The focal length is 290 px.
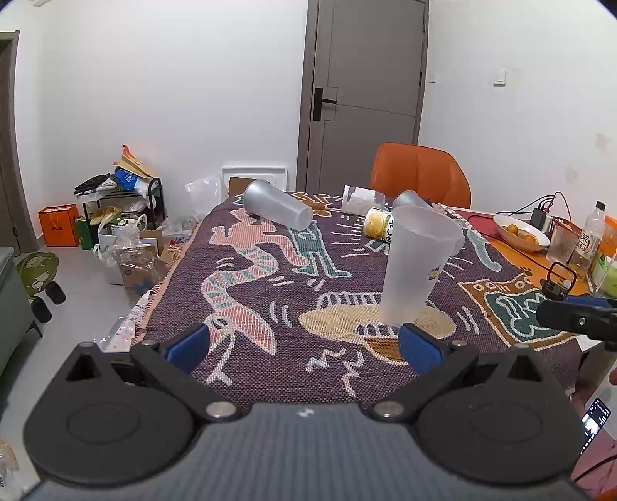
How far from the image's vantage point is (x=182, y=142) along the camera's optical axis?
1773 millimetres

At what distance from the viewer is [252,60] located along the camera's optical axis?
1.552m

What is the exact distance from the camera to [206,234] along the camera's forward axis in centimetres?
56.9

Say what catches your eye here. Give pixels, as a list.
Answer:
- upright bottle (589, 241)

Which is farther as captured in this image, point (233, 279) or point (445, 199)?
point (445, 199)

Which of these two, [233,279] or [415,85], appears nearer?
[233,279]

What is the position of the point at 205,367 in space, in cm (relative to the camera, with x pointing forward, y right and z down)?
(28.9, -11.1, 12.2)

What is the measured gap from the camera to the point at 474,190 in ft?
4.431

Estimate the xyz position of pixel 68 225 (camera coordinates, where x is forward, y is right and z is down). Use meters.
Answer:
(1.751, -1.953, -0.263)

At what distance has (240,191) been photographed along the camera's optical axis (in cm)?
193.2

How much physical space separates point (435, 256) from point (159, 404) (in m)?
0.293

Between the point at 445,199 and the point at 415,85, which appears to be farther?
the point at 415,85

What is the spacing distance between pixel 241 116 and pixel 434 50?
1450 millimetres

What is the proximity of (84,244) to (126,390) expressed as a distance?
2.464 m

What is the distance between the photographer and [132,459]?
0.121ft

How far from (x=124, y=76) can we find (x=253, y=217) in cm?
184.7

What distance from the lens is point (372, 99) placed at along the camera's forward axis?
69.24 inches

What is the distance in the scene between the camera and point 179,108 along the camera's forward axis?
1.649 metres
